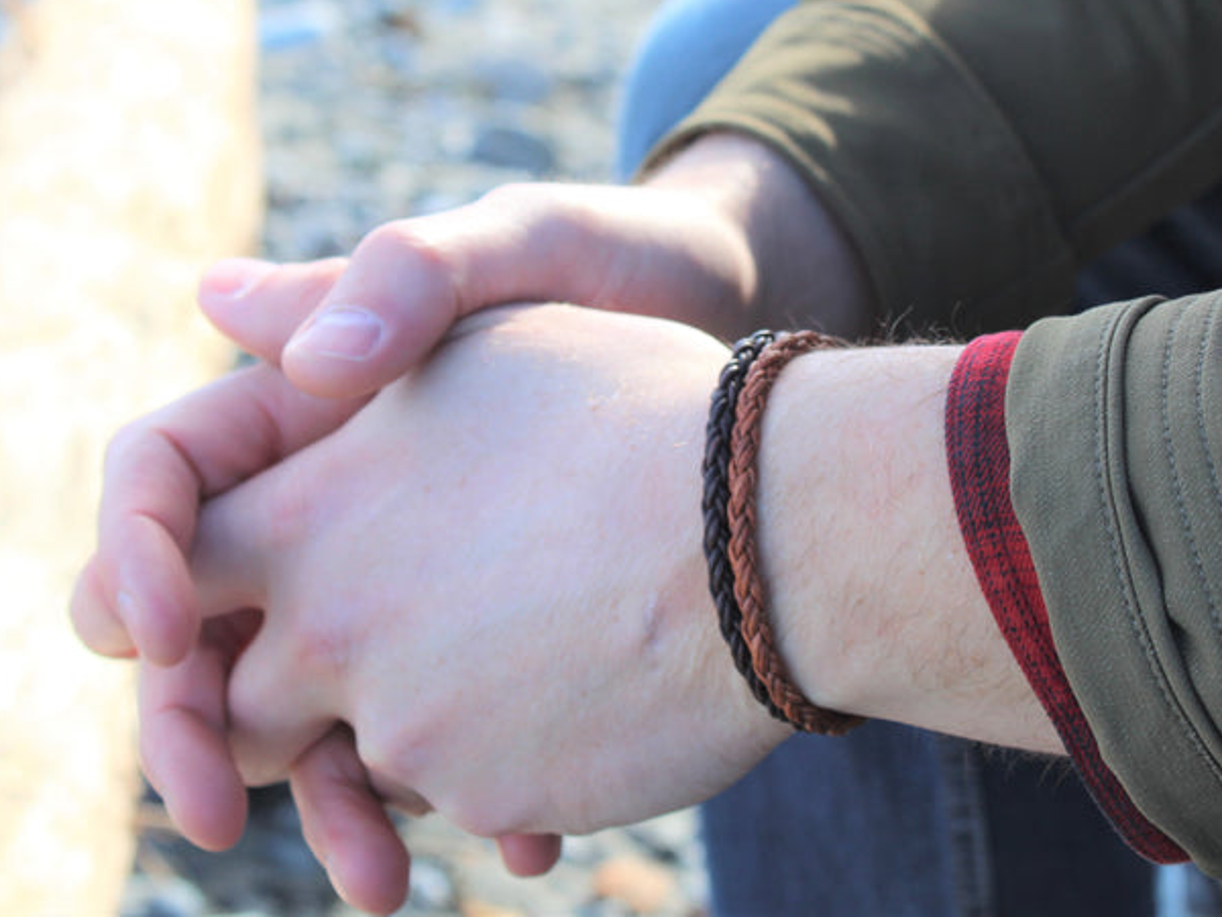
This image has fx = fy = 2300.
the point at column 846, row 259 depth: 0.519 metres.
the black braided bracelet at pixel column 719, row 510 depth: 0.415 metres.
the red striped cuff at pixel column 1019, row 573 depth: 0.376 metres.
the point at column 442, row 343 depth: 0.489 metres.
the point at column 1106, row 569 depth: 0.360 metres.
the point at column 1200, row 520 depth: 0.353 metres.
